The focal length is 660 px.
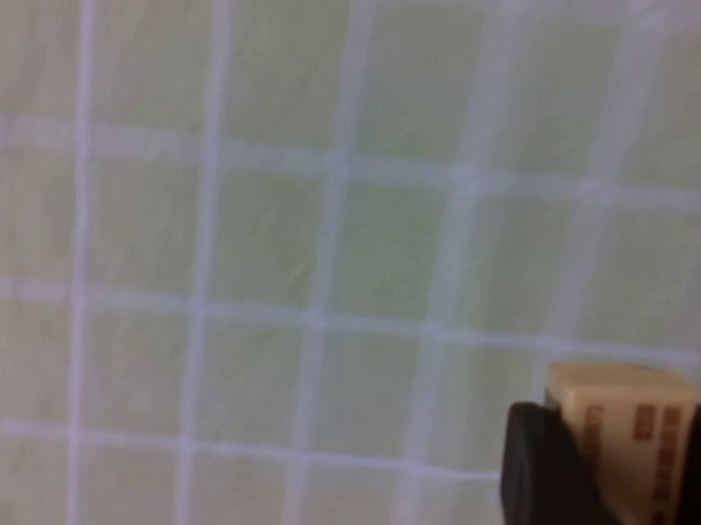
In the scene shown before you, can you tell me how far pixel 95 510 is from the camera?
0.26 metres

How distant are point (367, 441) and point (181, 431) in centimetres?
7.0

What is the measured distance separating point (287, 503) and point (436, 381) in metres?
0.07

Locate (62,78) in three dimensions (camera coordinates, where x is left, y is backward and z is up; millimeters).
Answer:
(94, -221, 66)

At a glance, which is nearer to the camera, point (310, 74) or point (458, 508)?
point (310, 74)

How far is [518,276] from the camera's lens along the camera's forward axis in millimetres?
232

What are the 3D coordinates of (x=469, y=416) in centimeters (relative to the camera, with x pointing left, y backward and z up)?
(-4.5, -24.6, -5.2)

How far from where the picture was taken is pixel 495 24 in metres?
0.21

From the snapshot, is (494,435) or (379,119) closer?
(379,119)

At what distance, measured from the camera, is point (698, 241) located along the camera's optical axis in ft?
0.74

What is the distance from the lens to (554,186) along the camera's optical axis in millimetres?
224

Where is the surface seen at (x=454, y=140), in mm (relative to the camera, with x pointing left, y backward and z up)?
(-35, -221, 45)

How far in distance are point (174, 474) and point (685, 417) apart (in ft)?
0.64

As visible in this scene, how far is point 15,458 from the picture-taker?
0.827ft

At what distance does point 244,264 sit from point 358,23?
0.292 feet

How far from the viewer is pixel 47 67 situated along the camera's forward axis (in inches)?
8.69

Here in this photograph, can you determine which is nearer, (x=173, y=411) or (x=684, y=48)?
(x=684, y=48)

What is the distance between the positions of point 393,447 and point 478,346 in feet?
0.17

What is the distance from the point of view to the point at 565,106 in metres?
0.22

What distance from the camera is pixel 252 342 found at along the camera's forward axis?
0.24 m

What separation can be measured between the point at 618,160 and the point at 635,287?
0.147 ft
